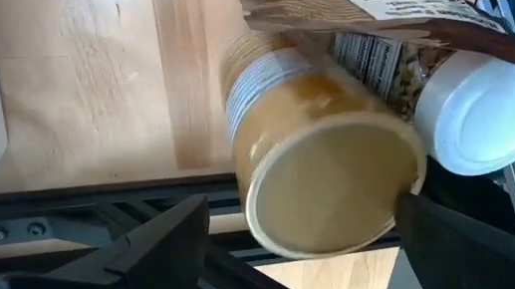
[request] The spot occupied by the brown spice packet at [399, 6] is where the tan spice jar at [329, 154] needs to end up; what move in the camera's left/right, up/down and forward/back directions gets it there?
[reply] 1.8 cm right, then 3.9 cm up, then 0.5 cm back.
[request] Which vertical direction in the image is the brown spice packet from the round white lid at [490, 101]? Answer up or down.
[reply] Up.
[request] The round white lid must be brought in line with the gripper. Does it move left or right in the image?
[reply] Left.
